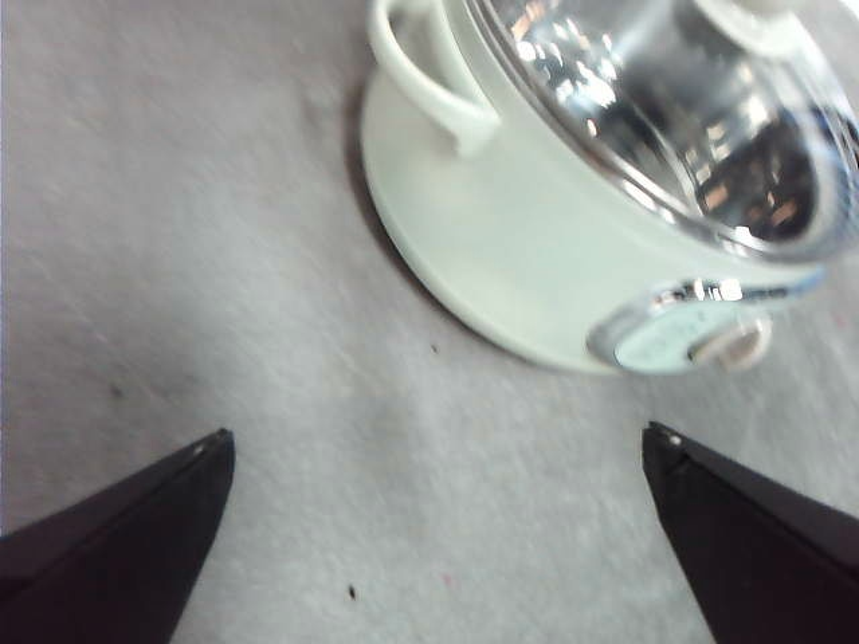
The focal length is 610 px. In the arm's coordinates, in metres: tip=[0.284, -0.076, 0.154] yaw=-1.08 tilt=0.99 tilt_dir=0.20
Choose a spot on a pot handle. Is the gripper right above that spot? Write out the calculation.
Pot handle: pixel (473, 121)
Spot straight below the gripper: (294, 570)
Gap right in the picture ≈ 0.024 m
Gap up in the picture ≈ 0.142 m
Picture right, in the arm's axes = (cos(yaw), sin(yaw)) = (cos(-1.08), sin(-1.08)) = (0.471, -0.882)
Picture up, in the arm's axes = (-sin(yaw), cos(yaw)) = (0.882, 0.471)
Move = gap right × picture right + gap up × picture up = 0.024 × (0.471, -0.882) + 0.142 × (0.882, 0.471) = (0.137, 0.046) m
New position = tip + move = (0.284, -0.076) + (0.137, 0.046) = (0.421, -0.030) m
Distance to move = √(0.137² + 0.046²) = 0.145 m
Lined up (within 0.02 m)? 0.145 ≥ 0.02, so no
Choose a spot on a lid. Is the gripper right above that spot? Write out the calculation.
Lid: pixel (693, 153)
Spot straight below the gripper: (294, 570)
Gap right in the picture ≈ 0.214 m
Gap up in the picture ≈ 0.260 m
Picture right, in the arm's axes = (cos(yaw), sin(yaw)) = (cos(-1.08), sin(-1.08)) = (0.471, -0.882)
Picture up, in the arm's axes = (-sin(yaw), cos(yaw)) = (0.882, 0.471)
Move = gap right × picture right + gap up × picture up = 0.214 × (0.471, -0.882) + 0.260 × (0.882, 0.471) = (0.330, -0.066) m
New position = tip + move = (0.284, -0.076) + (0.330, -0.066) = (0.614, -0.142) m
Distance to move = √(0.330² + (-0.066)²) = 0.337 m
Lined up (within 0.02 m)? 0.337 ≥ 0.02, so no
